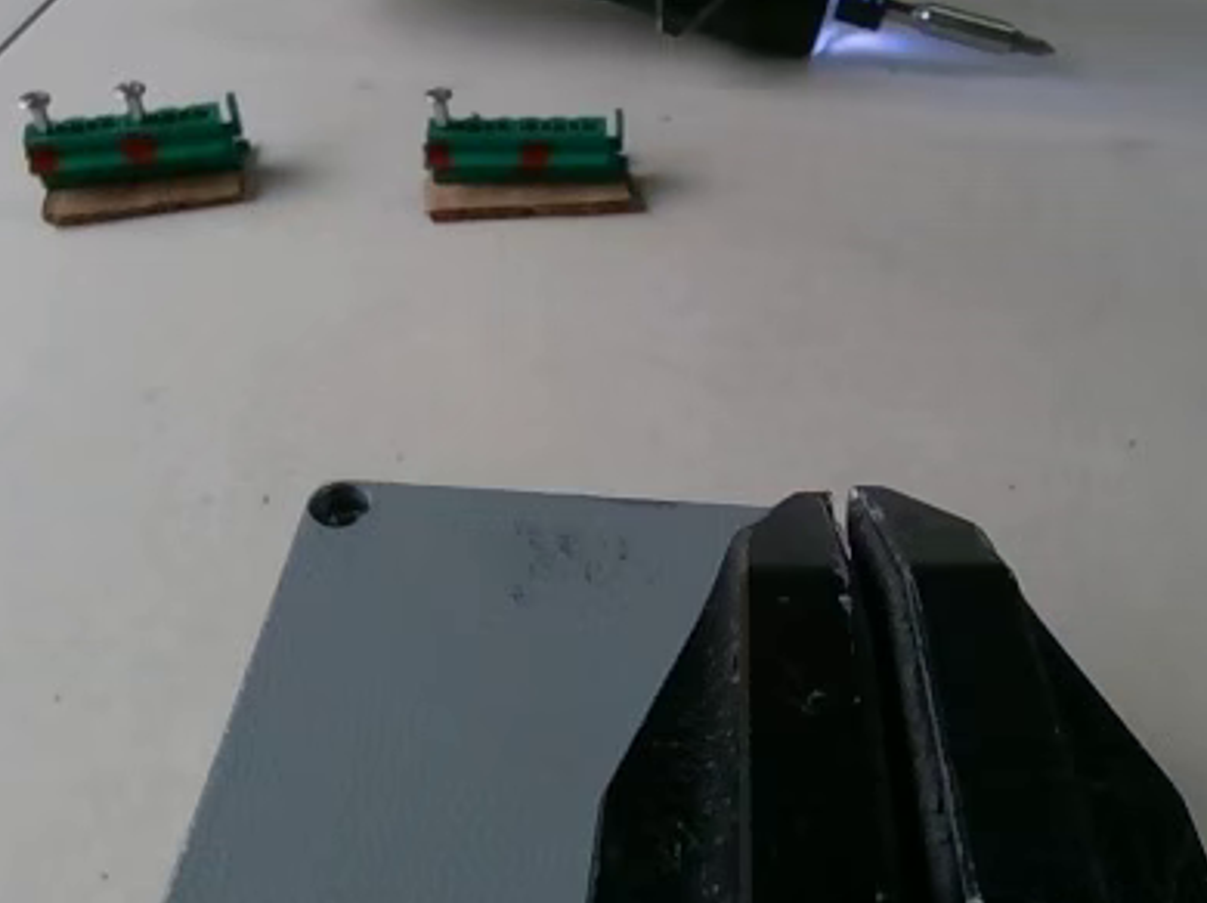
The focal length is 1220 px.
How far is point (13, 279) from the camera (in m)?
0.272
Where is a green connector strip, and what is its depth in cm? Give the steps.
Position in the image: (174, 140)
Edges: (30, 163), (241, 130)
Apparent size = sqrt((241 - 30)^2 + (163 - 130)^2) = 214 px
Actual size ≈ 4.8 cm
Distance from the camera = focal length * actual size / apparent size = 1220 * 4.8 / 214 = 27.4 cm
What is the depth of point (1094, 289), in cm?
28.9
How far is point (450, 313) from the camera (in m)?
0.271
